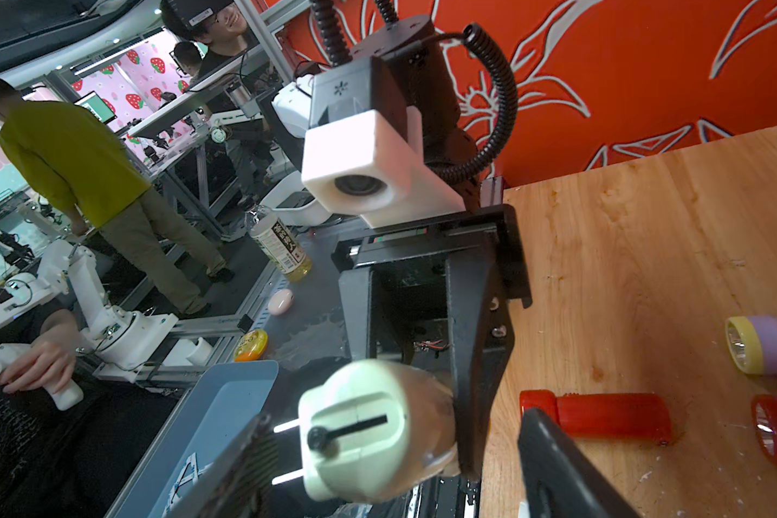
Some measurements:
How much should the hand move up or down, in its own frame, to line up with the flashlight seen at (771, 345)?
The gripper should go 13.1 centimeters down.
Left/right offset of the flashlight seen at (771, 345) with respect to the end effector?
30.9 centimeters to the right, roughly.
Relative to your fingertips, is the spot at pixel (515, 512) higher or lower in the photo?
In the photo, the spot at pixel (515, 512) appears lower than the fingertips.
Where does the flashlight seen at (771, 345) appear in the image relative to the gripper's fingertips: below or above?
The flashlight seen at (771, 345) appears above the gripper's fingertips in the image.
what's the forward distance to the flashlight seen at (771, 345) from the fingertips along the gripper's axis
Approx. 16.7 centimeters.
